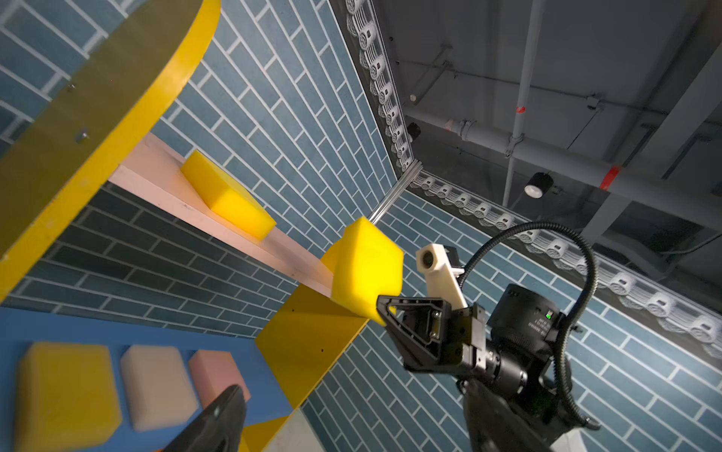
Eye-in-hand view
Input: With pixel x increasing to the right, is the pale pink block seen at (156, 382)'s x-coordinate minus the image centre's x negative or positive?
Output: Negative
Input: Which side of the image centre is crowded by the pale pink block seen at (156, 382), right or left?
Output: Left
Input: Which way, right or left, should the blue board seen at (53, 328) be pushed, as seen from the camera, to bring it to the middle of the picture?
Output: Right
